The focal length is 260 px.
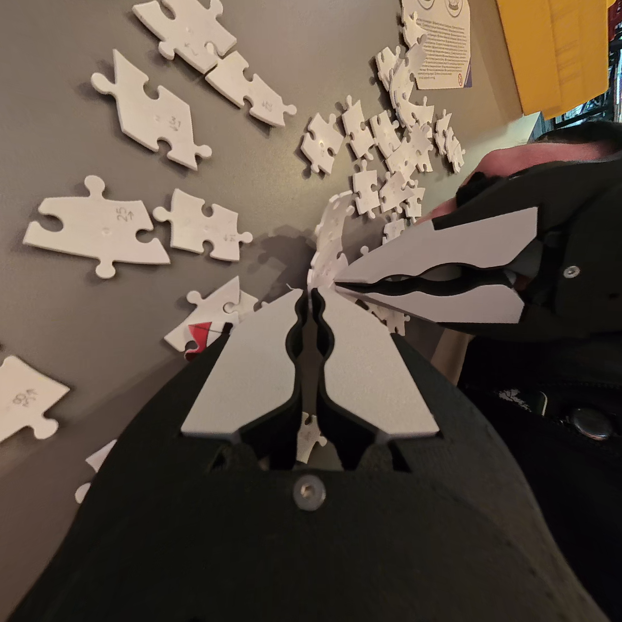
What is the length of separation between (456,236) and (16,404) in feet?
0.60

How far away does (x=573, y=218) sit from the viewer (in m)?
0.11

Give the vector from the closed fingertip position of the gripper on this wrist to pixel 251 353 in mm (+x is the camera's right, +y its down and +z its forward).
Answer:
(-20, 24, -57)

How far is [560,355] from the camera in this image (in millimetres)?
267

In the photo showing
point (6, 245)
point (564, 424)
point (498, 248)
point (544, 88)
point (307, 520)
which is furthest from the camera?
point (544, 88)

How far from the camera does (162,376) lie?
11.1cm

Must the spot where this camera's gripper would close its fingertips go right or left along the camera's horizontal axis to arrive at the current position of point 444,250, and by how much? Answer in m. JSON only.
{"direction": "right", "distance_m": 0.068}

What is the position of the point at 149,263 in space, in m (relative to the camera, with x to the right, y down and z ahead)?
(-0.064, -0.019, 0.104)

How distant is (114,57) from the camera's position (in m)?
0.09

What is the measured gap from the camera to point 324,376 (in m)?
0.08

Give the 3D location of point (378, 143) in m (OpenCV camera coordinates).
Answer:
(0.051, -0.128, 0.199)

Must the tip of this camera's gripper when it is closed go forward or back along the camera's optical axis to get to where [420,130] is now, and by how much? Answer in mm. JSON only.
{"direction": "forward", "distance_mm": 82}

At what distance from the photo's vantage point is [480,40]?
1.087 feet

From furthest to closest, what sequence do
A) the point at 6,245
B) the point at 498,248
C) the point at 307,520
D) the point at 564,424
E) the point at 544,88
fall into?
the point at 544,88 > the point at 564,424 > the point at 498,248 > the point at 6,245 > the point at 307,520

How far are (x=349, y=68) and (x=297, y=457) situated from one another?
258mm

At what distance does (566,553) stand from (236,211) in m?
0.33

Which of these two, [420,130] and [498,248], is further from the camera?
[420,130]

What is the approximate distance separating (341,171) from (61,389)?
0.602 feet

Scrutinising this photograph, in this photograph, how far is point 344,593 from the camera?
3.8 cm

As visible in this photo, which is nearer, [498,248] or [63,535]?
[63,535]

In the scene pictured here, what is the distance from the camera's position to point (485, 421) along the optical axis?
6.6cm

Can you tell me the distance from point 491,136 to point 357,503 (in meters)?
0.49

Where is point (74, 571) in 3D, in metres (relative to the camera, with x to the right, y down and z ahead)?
(-0.039, 0.043, 0.043)

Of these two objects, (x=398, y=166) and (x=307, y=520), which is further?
(x=398, y=166)

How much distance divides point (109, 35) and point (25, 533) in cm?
17.6

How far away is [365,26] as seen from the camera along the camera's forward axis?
0.19 metres

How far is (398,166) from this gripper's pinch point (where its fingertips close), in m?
0.15
